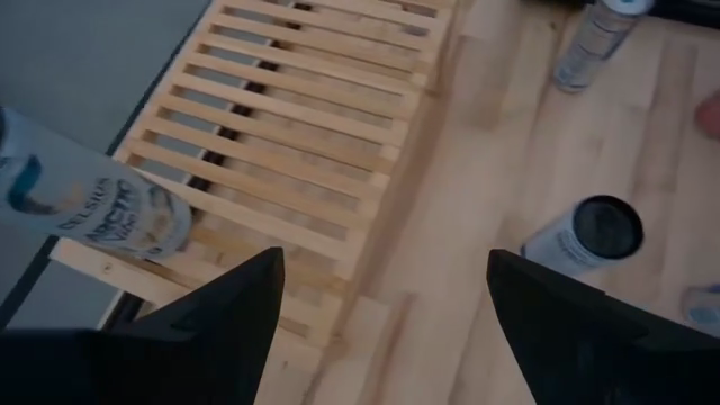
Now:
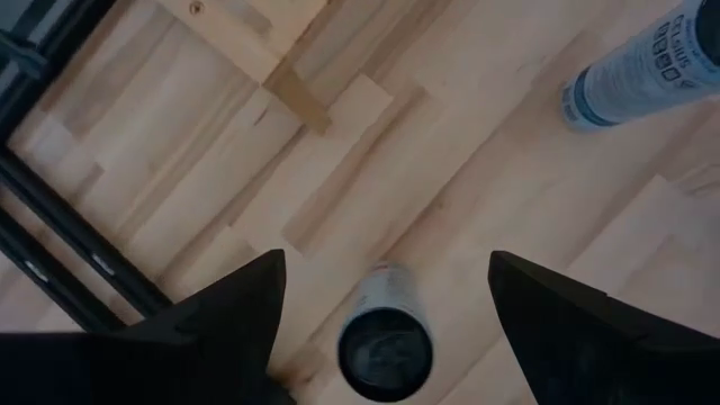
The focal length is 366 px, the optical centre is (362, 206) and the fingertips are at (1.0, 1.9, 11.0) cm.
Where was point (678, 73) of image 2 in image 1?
[584, 262]
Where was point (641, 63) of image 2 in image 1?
[558, 254]
